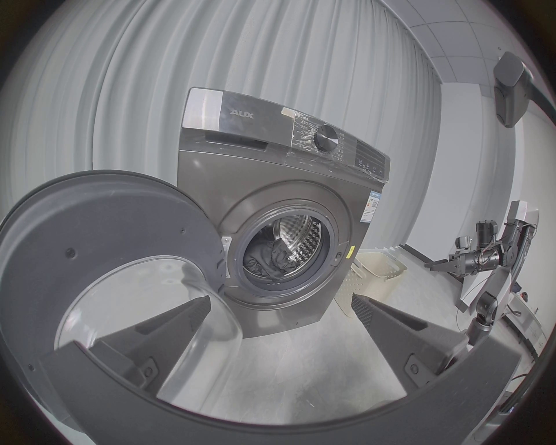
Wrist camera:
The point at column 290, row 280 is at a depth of 542 mm.
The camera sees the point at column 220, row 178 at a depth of 283 mm.
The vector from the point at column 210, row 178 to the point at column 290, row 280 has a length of 442 mm.
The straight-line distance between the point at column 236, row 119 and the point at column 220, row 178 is 117 mm.
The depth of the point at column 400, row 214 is 1575 mm.
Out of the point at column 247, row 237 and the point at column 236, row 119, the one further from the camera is the point at column 247, row 237.
